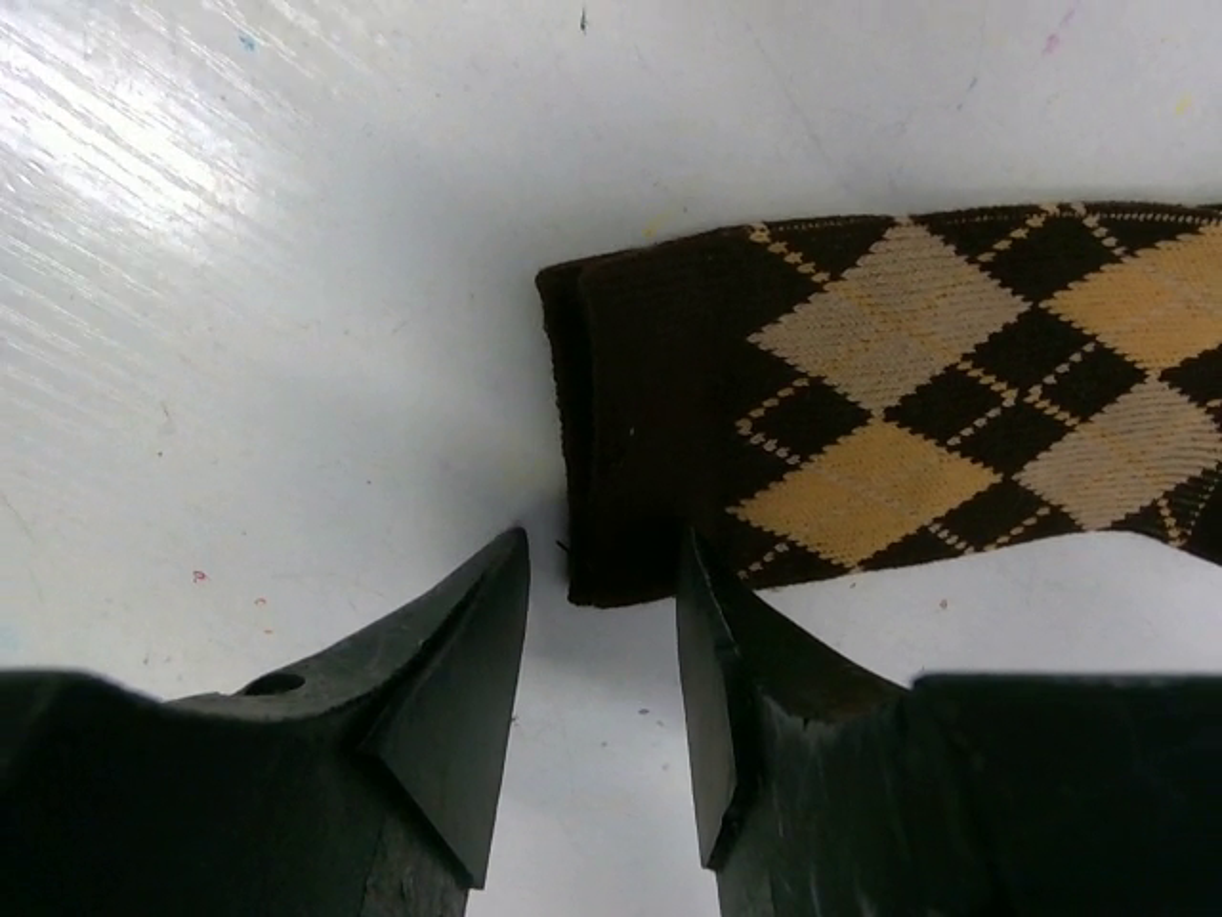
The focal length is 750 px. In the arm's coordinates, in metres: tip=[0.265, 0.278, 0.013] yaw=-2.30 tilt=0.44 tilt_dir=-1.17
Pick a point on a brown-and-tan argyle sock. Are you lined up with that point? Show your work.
Brown-and-tan argyle sock: pixel (846, 392)
Where the gripper would land: (599, 547)
Gap right in the image ≈ 0.046 m
Gap up in the image ≈ 0.031 m
Image right, in the arm's axes = (cos(yaw), sin(yaw)) = (cos(-2.30), sin(-2.30)) = (-0.666, -0.746)
Image up, in the arm's axes = (-sin(yaw), cos(yaw)) = (0.746, -0.666)
Move = gap right · image right + gap up · image up = 0.046 · (-0.666, -0.746) + 0.031 · (0.746, -0.666) = (-0.008, -0.055) m
New position = tip + move = (0.265, 0.278) + (-0.008, -0.055) = (0.257, 0.223) m
Length of the move = √((-0.008)² + (-0.055)²) = 0.056 m
Lined up (within 0.02 m)? 0.056 ≥ 0.02, so no
